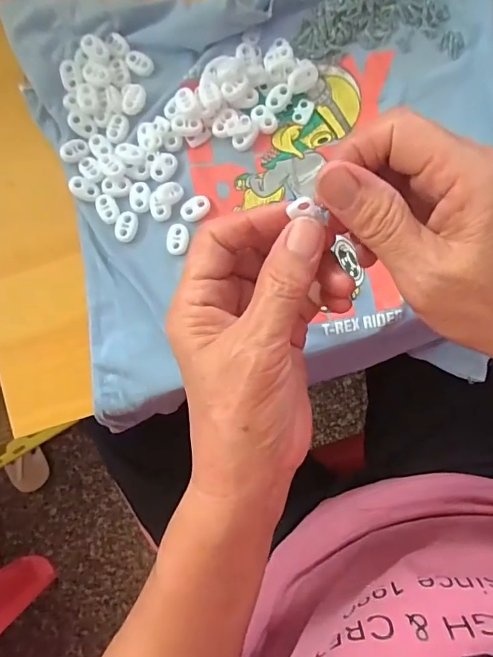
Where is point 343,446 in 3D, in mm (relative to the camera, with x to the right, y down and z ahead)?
(111, 136, 526)

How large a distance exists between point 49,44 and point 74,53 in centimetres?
2.0

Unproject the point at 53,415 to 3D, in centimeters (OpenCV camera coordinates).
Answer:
(-15.5, 6.9, 36.7)

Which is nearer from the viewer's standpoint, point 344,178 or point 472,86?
point 344,178

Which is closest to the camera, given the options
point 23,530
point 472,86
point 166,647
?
point 166,647

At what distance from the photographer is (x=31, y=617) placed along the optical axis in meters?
0.851

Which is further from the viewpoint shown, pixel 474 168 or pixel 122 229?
pixel 122 229

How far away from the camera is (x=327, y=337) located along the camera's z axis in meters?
0.323

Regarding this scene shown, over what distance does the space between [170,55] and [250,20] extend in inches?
2.57

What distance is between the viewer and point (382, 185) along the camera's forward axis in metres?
0.187

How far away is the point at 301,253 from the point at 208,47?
23.0 cm

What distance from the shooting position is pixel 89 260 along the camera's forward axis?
13.37 inches

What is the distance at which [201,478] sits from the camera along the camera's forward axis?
0.677 feet

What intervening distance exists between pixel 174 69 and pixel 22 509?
832mm

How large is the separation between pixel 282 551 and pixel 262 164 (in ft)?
1.042

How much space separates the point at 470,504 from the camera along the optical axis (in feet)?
1.105

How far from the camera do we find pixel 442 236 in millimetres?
189

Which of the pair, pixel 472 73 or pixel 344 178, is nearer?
pixel 344 178

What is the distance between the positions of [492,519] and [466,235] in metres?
0.231

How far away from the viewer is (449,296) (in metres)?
0.183

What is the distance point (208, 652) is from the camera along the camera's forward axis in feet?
0.748

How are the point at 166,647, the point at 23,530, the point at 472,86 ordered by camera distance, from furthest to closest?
the point at 23,530
the point at 472,86
the point at 166,647

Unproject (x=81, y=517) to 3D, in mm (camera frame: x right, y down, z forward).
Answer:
(-317, 363, 879)
